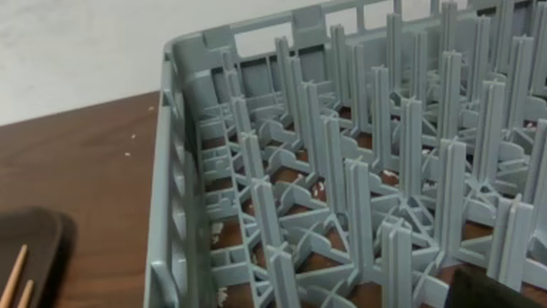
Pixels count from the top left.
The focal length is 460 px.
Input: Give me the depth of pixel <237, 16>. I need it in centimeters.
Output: 56.4
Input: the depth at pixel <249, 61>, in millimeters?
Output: 480
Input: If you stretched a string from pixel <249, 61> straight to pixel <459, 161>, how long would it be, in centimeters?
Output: 26.2
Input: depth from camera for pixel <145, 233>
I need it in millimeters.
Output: 366
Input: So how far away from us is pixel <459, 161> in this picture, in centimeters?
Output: 27.6
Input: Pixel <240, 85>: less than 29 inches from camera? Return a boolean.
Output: True
